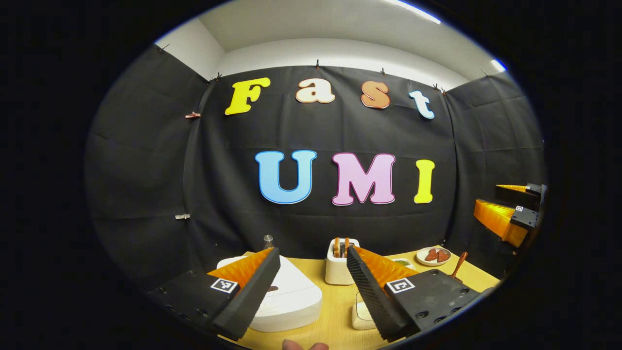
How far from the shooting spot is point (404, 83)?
792mm

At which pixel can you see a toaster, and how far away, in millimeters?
[340, 268], 465 millimeters

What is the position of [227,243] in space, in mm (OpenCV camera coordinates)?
(-500, 436, 756)

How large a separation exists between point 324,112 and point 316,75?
36.8cm

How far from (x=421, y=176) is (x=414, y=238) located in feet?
1.46

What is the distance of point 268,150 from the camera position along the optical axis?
2.618 ft

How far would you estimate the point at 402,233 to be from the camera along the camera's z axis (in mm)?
760

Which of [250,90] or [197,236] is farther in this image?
[250,90]

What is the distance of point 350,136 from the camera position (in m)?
0.81

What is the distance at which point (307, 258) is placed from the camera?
76.6 cm

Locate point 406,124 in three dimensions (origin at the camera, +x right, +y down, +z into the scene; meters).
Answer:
(0.598, -0.389, 0.792)

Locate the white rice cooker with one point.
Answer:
(291, 296)

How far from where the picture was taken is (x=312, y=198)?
786 mm

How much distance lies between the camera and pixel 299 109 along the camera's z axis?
0.81 metres

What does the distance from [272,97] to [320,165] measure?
56.2 cm

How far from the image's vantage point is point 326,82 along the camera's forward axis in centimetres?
82.1

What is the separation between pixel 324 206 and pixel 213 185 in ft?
2.12

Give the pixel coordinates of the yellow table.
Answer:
(336,311)
